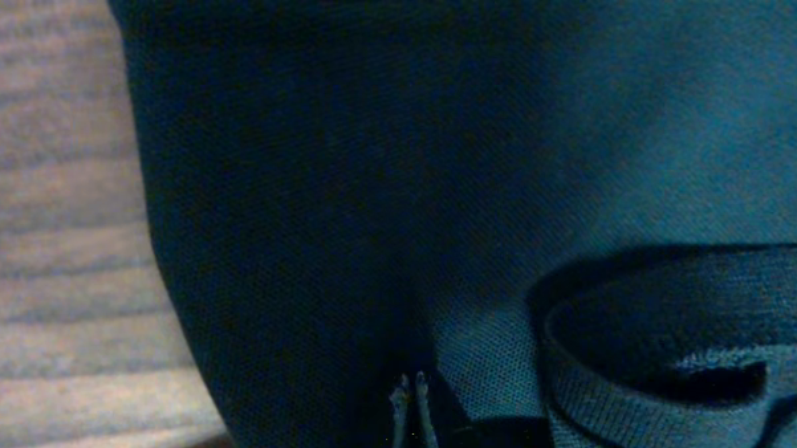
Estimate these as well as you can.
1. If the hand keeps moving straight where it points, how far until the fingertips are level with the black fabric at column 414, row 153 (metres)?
0.013
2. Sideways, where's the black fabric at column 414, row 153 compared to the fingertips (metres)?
right by 0.001
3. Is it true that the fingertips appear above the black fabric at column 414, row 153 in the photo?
no
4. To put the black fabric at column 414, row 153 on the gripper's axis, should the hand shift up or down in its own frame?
up
